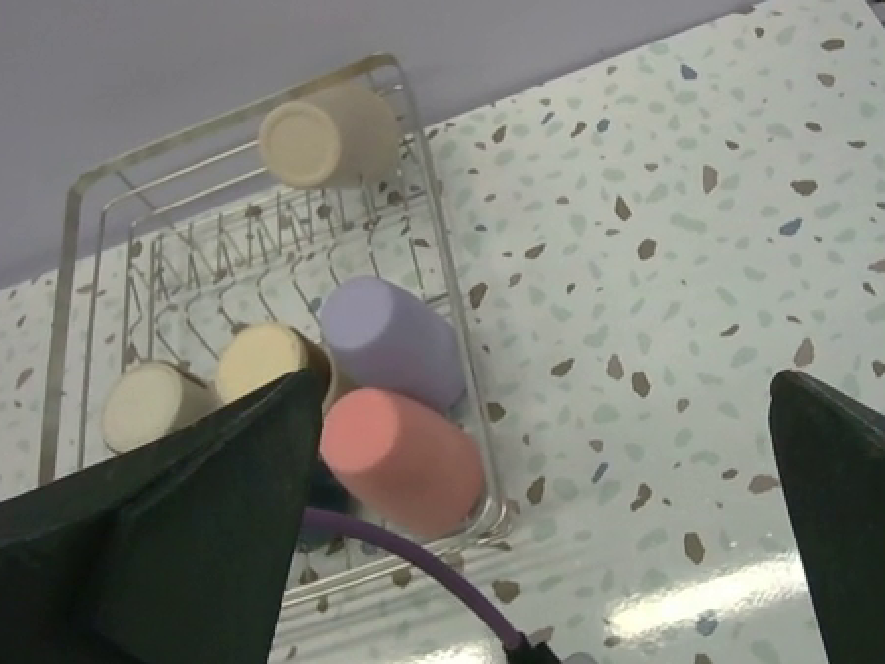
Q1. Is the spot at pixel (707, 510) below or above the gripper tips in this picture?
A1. below

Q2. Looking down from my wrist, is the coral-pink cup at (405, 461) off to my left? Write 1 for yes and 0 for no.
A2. 1

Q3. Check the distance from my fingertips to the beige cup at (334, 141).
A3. 17.1 in

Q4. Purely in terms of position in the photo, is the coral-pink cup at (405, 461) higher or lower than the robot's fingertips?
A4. lower

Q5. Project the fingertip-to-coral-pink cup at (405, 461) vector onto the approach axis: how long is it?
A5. 5.2 in

